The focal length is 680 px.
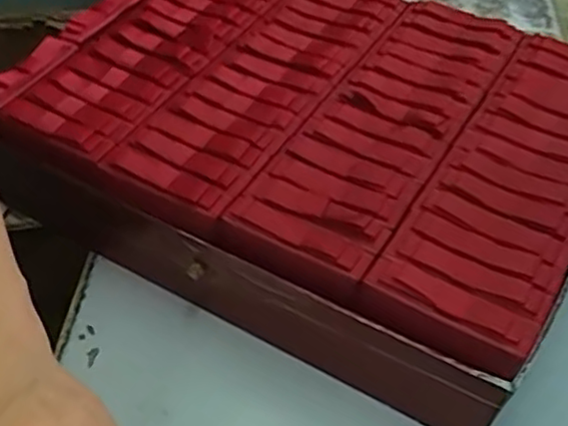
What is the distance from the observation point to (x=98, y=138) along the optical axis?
0.45m

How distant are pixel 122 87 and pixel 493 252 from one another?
272 millimetres

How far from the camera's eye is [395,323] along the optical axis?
0.38 m

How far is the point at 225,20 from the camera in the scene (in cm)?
55.3

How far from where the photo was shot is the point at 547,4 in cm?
78.0

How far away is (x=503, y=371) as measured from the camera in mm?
359

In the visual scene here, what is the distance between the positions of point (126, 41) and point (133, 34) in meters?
0.01

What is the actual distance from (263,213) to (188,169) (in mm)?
61

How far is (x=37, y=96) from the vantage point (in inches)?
18.38

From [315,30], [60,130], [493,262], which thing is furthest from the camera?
[315,30]

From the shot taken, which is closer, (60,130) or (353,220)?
(353,220)

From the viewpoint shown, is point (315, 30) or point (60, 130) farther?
point (315, 30)

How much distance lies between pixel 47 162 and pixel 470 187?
0.27 m

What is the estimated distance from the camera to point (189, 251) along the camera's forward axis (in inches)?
16.85

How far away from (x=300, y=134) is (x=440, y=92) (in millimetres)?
108

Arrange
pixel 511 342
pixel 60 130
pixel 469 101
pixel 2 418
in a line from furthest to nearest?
pixel 469 101 > pixel 60 130 > pixel 511 342 > pixel 2 418

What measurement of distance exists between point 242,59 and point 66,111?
0.14 metres

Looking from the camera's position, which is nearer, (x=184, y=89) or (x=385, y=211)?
(x=385, y=211)

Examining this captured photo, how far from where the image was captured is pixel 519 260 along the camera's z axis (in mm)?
390

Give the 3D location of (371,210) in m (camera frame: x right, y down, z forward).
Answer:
(0.050, 0.000, 0.414)

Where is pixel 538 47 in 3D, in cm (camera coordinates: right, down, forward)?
(18.1, -11.7, 53.6)

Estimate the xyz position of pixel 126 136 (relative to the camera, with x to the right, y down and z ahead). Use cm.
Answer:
(-10.5, -5.0, 44.8)

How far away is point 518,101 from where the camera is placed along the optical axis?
48.8 centimetres
